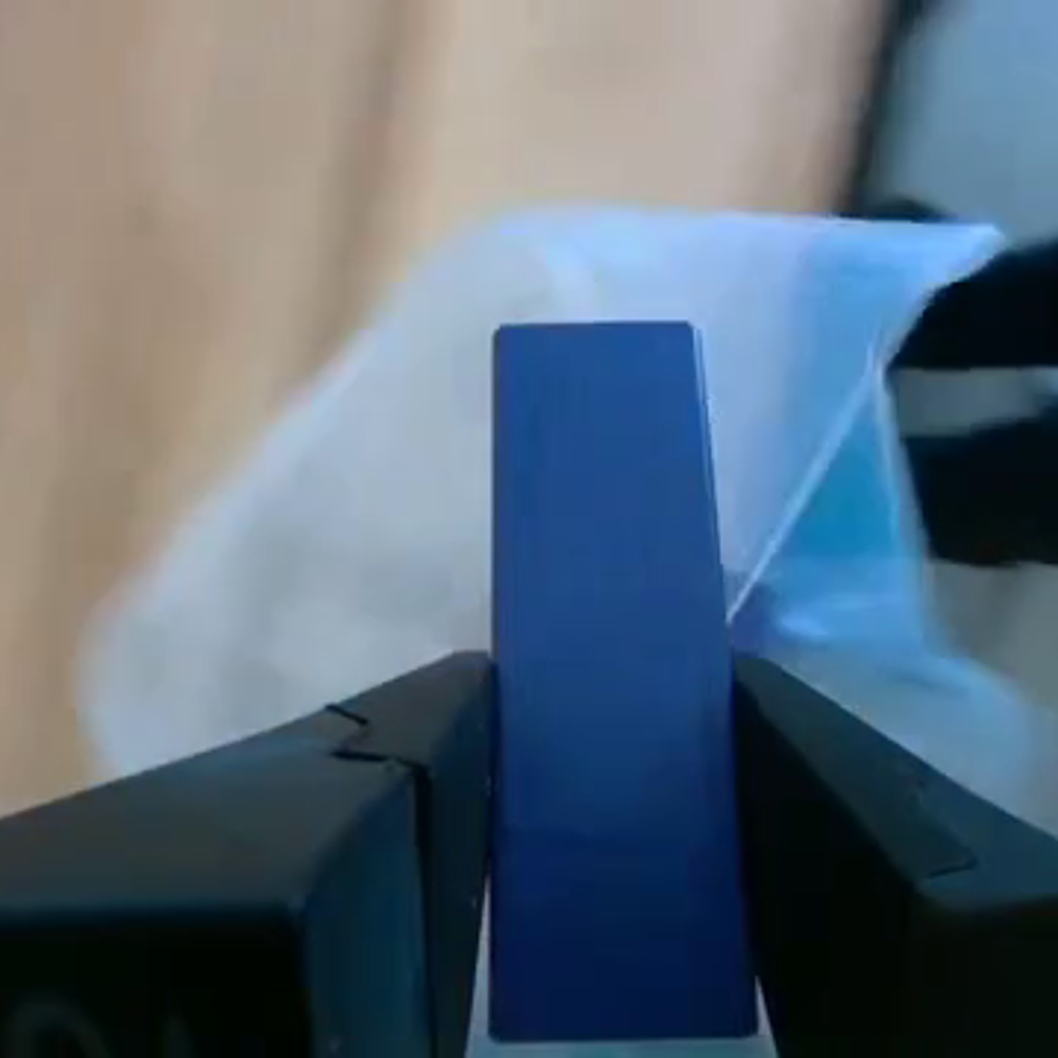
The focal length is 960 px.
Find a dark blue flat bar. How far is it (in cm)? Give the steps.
Pixel: (609, 615)
Opposite edges: (498, 680), (730, 680)
Size in the image = 730 - 498 = 232 px
Actual size ≈ 2.3 cm
Distance from the camera = focal length · actual size / size in the image = 960 · 2.3 / 232 = 9.5 cm
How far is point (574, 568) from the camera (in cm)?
10.1
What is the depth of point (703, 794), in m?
0.091
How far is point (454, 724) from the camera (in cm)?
7.6
